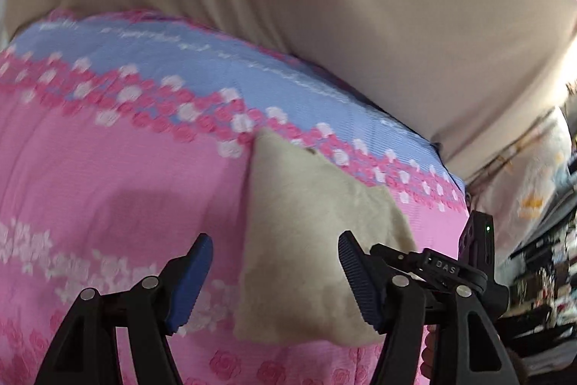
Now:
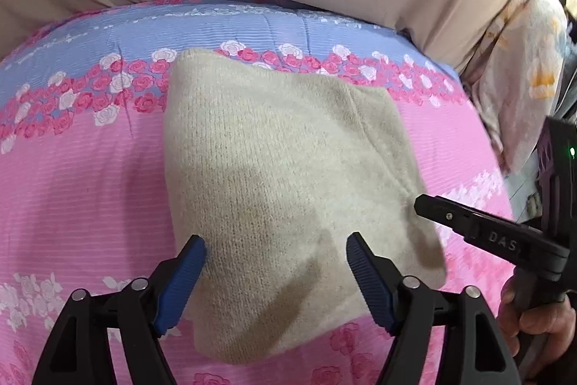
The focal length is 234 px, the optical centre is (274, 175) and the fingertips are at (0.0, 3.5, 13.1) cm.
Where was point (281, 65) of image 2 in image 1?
[353, 157]
